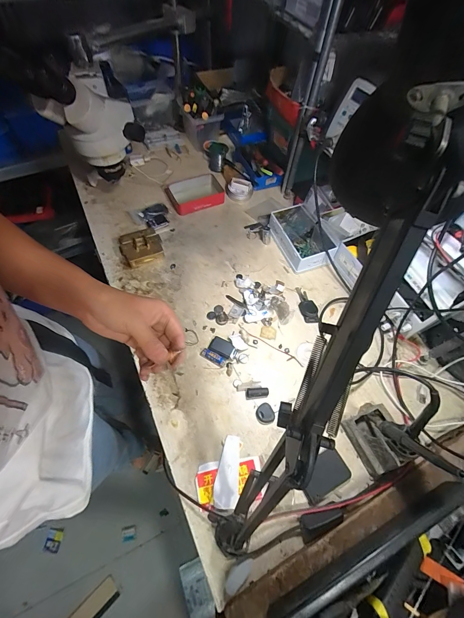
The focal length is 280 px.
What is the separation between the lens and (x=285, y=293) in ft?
2.051

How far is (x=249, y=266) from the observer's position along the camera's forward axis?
2.155ft

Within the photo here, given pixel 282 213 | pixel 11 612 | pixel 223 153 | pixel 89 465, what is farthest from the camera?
pixel 11 612

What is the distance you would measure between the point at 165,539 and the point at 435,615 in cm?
90.4

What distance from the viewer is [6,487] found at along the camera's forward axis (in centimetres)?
27.9

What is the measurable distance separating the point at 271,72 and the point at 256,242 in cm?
40.3

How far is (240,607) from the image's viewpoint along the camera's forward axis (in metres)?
0.364

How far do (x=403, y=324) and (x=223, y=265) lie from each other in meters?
0.383

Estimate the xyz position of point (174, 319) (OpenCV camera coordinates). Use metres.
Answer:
(-0.064, 0.012, 0.314)

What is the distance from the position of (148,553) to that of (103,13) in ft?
5.519

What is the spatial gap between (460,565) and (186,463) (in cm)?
39.9

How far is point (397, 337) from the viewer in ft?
1.811

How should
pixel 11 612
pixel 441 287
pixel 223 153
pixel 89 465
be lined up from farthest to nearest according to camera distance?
pixel 11 612 → pixel 223 153 → pixel 441 287 → pixel 89 465

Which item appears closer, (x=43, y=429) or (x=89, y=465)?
(x=43, y=429)

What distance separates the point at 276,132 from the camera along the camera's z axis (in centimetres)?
74.7

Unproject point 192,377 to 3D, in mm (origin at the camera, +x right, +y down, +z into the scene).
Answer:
(-72, 126, 525)

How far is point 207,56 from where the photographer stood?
916mm

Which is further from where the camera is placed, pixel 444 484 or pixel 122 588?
pixel 122 588

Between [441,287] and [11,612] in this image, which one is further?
[11,612]

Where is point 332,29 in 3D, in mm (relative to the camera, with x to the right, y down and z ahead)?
(178, -496, 502)

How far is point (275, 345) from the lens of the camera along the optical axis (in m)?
0.564

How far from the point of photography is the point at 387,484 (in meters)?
0.441

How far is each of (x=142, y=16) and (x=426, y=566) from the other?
127.7 cm
